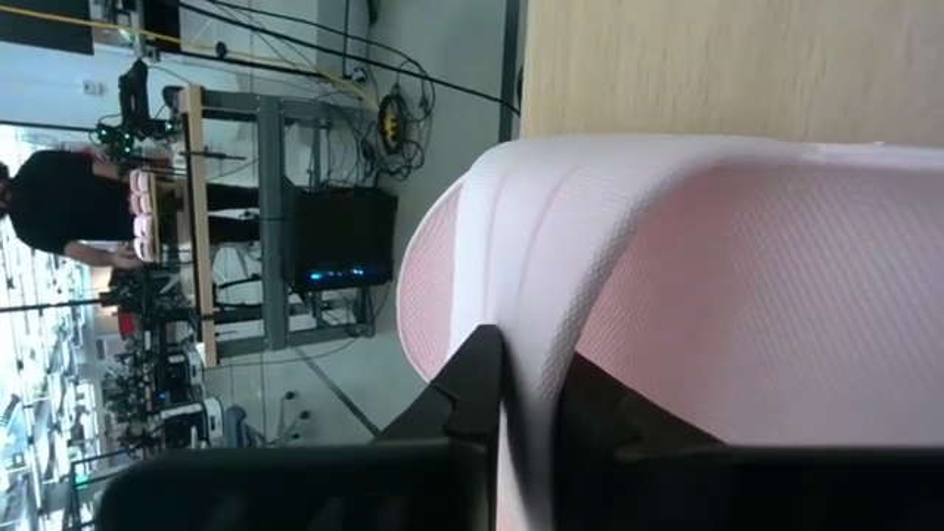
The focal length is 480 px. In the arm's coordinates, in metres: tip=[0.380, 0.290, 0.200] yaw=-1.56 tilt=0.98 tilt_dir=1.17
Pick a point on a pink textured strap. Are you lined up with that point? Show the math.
Pink textured strap: at (693, 280)
Where the gripper would land, going straight down: (631, 337)
Gap right in the picture ≈ 0.013 m
Gap up in the picture ≈ 0.016 m
Picture right, in the arm's axes = (cos(yaw), sin(yaw)) = (cos(-1.56), sin(-1.56)) = (0.011, -1.000)
Picture up, in the arm's axes = (-sin(yaw), cos(yaw)) = (1.000, 0.011)
Move = gap right · picture right + gap up · picture up = 0.013 · (0.011, -1.000) + 0.016 · (1.000, 0.011) = (0.016, -0.013) m
Goal = tip + move = (0.380, 0.290) + (0.016, -0.013) = (0.396, 0.277) m
Distance to move = √(0.016² + (-0.013)²) = 0.021 m
Lined up (within 0.02 m)? 0.021 ≥ 0.02, so no
